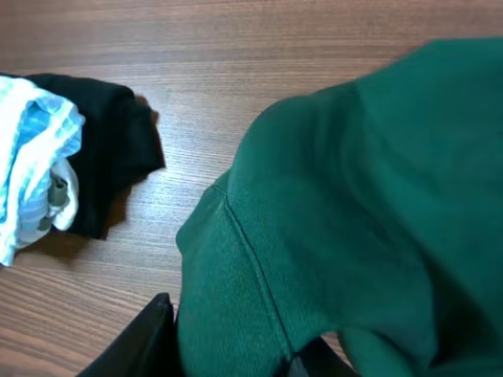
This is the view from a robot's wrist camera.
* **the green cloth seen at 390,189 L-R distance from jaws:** right: 15 cm
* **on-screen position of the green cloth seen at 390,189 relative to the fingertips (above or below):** above
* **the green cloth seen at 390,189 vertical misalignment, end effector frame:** down: 6 cm
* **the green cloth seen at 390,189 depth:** 31 cm
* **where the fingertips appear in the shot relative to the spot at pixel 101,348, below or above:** above
